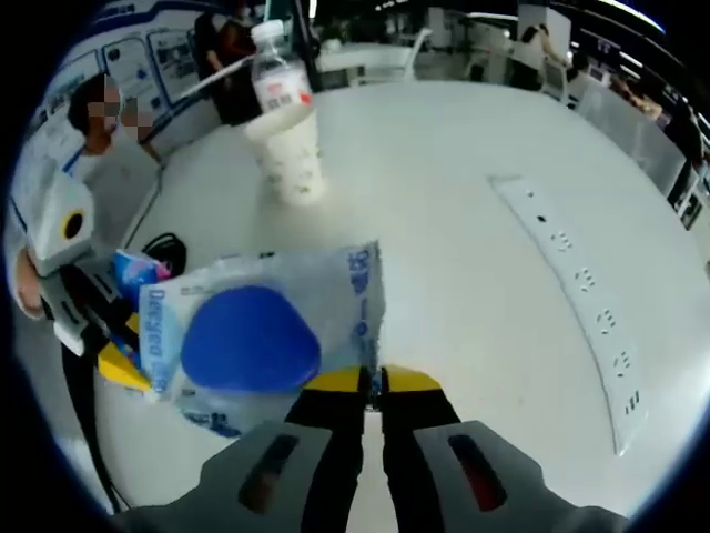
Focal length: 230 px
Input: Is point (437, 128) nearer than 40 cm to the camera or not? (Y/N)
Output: Y
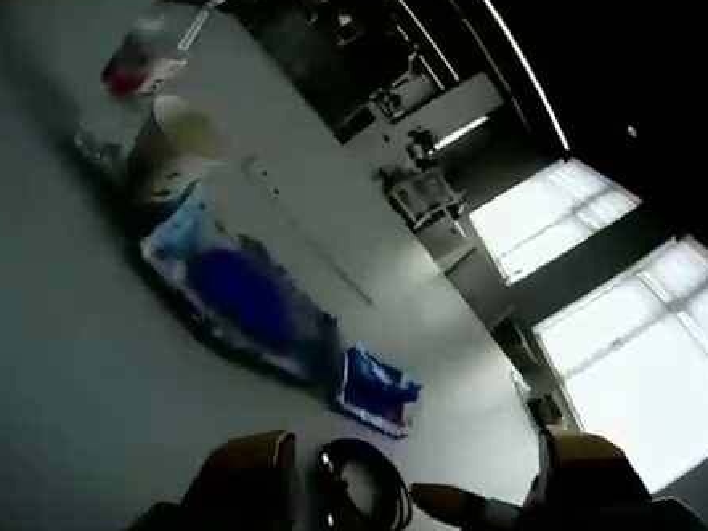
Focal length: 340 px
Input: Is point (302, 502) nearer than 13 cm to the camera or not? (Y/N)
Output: N
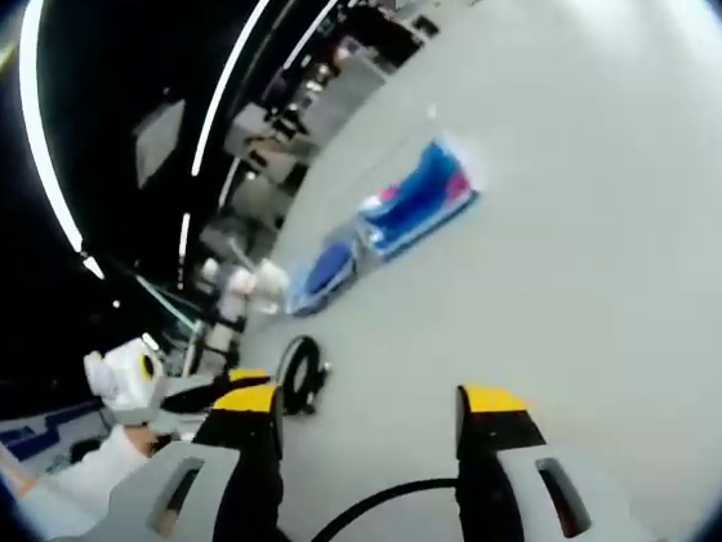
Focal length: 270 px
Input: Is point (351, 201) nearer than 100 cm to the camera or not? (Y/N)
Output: Y
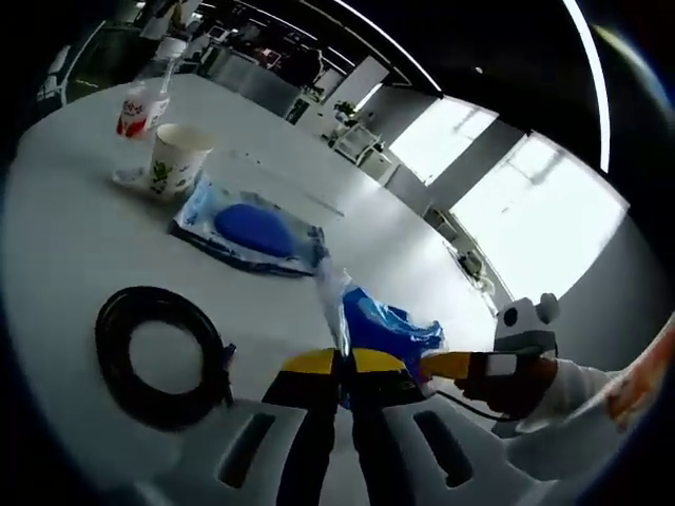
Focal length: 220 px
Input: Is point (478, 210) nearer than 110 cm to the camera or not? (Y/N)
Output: N
